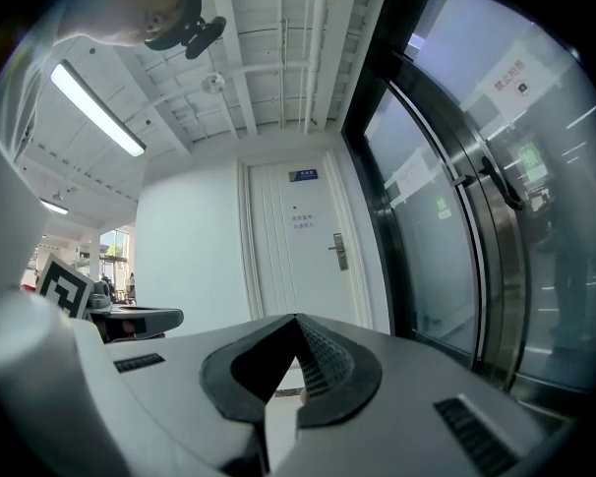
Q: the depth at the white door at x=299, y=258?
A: 1.28 m.
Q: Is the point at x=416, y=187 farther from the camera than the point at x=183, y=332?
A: No.
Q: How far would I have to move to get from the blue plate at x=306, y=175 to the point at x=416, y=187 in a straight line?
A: 0.98 m.
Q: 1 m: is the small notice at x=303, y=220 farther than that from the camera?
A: Yes.
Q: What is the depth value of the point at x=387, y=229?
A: 1.26 m.
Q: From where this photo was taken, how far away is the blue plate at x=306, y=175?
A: 1.44 m.
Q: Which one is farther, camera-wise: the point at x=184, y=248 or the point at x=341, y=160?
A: The point at x=341, y=160.
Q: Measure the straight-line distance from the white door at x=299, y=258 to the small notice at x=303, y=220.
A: 0.34 m.
